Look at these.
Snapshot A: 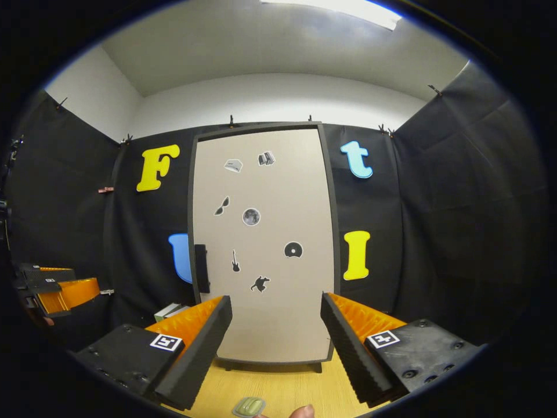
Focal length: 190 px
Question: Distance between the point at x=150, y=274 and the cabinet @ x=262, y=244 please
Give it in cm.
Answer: 82.7

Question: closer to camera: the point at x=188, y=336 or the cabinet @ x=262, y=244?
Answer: point at x=188, y=336

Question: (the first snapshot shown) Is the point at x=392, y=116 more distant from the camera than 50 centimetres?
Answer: Yes

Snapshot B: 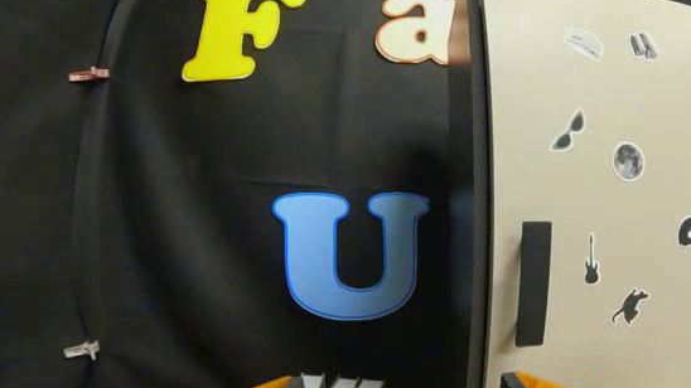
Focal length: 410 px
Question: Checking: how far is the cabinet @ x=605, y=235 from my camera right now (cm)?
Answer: 37.3

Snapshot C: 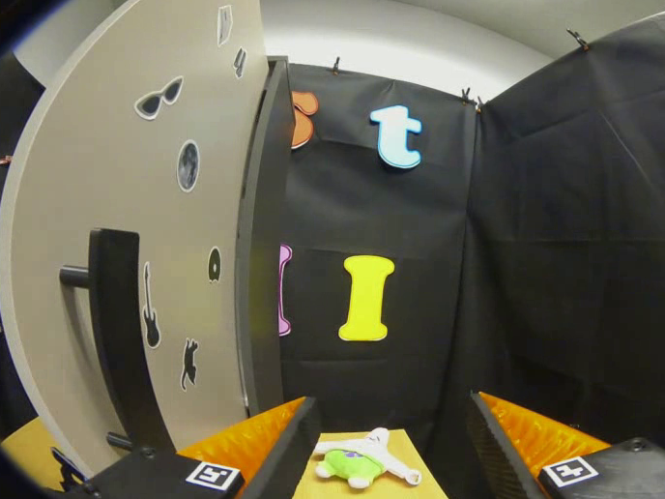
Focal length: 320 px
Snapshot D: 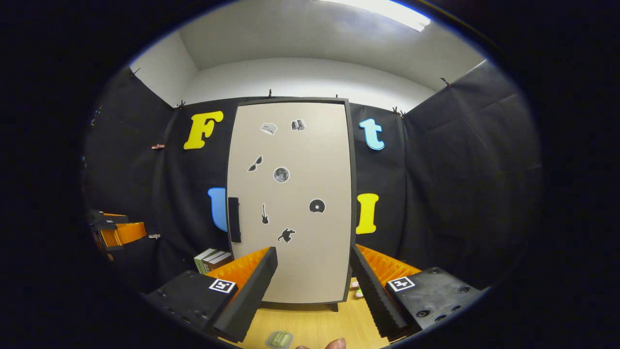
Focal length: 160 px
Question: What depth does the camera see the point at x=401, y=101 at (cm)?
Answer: 122.9

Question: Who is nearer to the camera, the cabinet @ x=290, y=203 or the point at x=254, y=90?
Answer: cabinet @ x=290, y=203

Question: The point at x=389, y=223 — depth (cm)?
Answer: 104.8

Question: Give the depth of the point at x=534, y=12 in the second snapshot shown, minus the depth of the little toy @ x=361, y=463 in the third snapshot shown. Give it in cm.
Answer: -12.5

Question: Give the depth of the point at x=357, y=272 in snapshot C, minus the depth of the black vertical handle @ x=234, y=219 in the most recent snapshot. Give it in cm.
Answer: 63.1

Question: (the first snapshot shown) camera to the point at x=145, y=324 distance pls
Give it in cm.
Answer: 71.0

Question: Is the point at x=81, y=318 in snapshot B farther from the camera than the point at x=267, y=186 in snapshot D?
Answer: Yes

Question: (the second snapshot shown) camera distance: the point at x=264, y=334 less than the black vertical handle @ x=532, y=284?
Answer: No

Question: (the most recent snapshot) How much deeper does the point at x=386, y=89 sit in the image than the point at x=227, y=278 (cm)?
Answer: 114.5

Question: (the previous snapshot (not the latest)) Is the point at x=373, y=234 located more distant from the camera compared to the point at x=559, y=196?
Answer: Yes

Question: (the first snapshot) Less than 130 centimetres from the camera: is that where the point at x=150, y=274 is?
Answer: Yes

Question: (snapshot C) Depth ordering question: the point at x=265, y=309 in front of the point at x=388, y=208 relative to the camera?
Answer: Yes

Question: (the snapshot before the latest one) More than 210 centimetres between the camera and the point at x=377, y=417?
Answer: No

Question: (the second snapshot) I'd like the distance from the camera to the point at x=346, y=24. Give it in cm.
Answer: 89.7

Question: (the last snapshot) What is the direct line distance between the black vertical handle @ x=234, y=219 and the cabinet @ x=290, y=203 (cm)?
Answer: 17.8

